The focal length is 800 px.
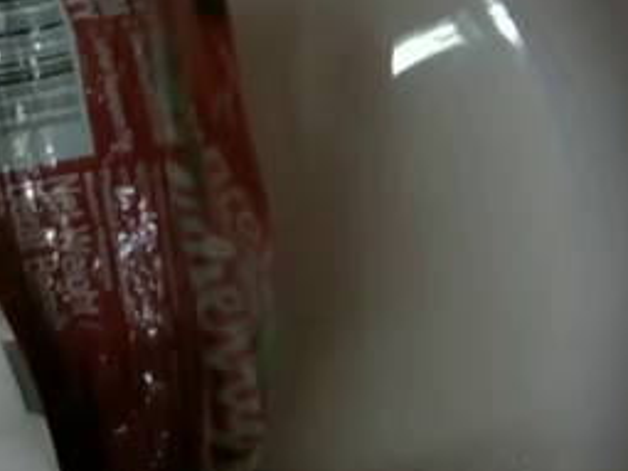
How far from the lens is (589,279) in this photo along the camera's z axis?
99 mm

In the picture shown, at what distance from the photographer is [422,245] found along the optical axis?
102 mm

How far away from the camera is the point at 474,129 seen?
0.10 metres

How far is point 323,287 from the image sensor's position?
0.10 meters

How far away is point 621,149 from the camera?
0.321 ft

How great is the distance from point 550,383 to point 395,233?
0.03m

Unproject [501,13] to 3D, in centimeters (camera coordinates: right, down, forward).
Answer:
(2.2, -2.6, 9.7)

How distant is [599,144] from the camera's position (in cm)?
9.8

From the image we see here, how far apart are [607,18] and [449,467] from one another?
0.06 m

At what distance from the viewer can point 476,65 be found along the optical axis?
0.325 feet

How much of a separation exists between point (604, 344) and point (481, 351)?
0.046 feet

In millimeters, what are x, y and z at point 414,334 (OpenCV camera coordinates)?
(12, 12, 104)

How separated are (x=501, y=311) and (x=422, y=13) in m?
0.04

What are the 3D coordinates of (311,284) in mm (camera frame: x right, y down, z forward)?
(-1, 6, 103)

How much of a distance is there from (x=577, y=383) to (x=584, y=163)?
26 millimetres

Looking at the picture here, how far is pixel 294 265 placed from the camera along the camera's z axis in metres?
0.10

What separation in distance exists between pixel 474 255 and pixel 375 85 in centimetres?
2.4

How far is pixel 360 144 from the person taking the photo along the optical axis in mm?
101
